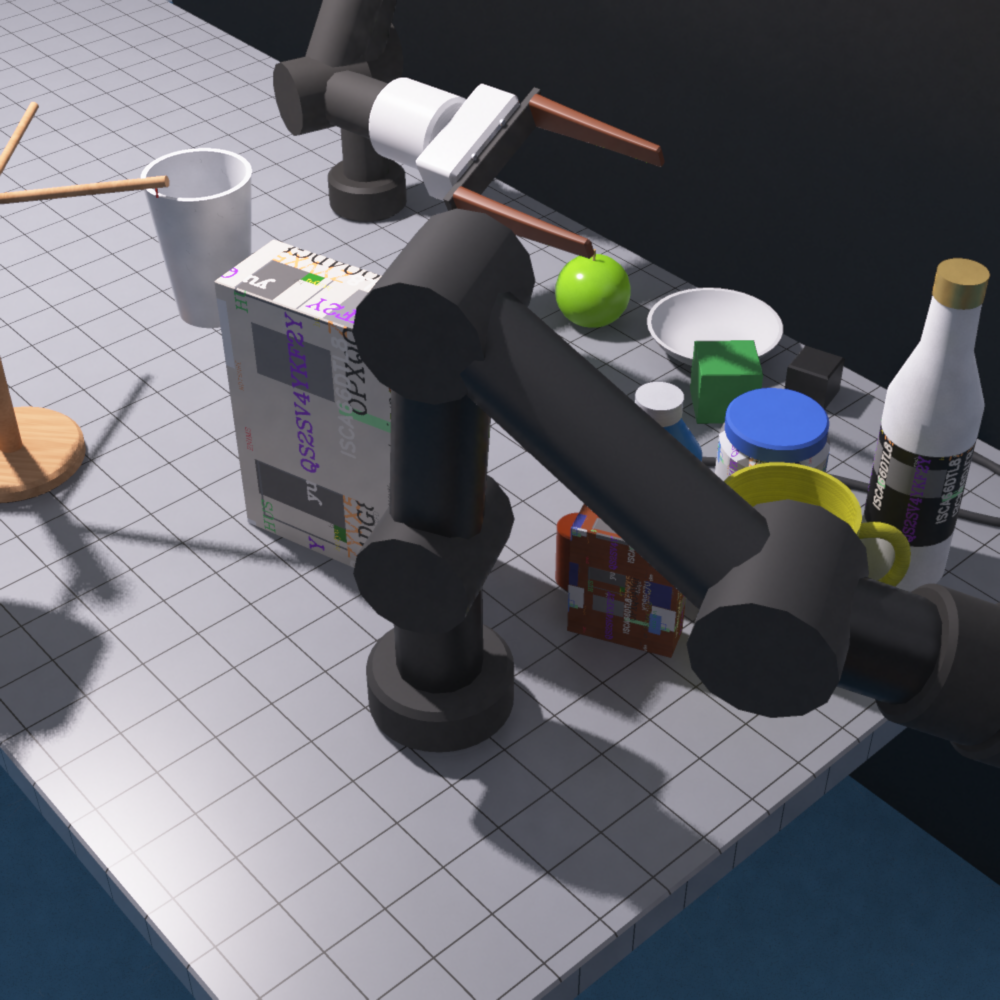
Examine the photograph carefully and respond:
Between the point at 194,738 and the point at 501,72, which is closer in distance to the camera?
the point at 194,738

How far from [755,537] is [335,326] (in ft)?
1.109

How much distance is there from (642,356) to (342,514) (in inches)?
13.30

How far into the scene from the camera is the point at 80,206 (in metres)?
1.449

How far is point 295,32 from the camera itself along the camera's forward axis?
2.140m

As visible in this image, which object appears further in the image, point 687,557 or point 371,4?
point 371,4

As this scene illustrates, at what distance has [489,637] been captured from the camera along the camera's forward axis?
0.961 m

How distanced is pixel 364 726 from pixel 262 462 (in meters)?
0.207

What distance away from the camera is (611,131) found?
1055 millimetres

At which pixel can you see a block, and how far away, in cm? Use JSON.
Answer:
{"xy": [722, 376], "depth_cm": 115.9}

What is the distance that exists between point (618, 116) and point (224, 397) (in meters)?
0.701

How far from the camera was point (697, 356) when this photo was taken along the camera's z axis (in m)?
1.177

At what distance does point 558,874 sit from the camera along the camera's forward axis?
867mm

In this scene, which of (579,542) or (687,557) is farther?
(579,542)

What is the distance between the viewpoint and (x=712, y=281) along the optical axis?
5.637 ft

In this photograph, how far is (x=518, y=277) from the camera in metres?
0.775

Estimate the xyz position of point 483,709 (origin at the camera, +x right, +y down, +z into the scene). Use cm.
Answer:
(-1.0, 12.4, 92.0)

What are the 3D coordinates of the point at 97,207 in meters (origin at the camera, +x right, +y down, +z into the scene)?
(-0.375, -0.273, 1.447)
